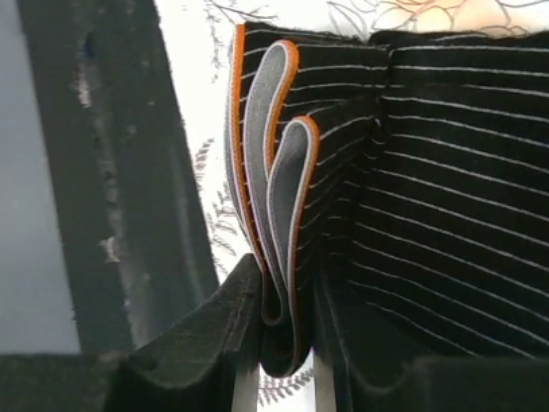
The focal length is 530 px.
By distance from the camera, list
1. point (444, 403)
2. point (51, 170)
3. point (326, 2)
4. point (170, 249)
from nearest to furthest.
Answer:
1. point (444, 403)
2. point (326, 2)
3. point (170, 249)
4. point (51, 170)

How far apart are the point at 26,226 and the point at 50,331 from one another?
65 mm

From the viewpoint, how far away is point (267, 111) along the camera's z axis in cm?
11.9

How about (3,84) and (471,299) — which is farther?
(3,84)

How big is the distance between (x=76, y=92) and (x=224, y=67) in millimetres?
113

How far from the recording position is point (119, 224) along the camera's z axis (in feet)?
0.805

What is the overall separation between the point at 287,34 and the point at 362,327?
7.4cm

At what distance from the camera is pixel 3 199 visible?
0.344 meters

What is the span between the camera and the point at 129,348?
245 millimetres

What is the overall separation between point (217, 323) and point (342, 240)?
0.062 metres

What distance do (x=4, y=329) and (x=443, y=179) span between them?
0.329 m

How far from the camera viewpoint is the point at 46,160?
29.4cm

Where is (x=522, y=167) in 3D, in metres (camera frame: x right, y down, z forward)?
(0.055, -0.009, 0.116)

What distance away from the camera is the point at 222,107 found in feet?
0.625

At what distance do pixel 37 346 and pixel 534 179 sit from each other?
30.0cm

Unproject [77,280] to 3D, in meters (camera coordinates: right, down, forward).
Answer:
(-0.102, 0.039, 0.277)

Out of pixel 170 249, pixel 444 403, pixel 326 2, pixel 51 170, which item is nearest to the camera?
pixel 444 403

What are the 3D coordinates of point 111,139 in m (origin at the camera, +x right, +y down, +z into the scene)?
(-0.075, -0.031, 0.246)

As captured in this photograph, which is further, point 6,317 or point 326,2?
point 6,317

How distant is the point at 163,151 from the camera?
0.715 ft

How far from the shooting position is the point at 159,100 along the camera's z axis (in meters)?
0.218

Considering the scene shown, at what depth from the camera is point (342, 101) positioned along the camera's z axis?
127 millimetres

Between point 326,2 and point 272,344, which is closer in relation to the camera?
point 272,344
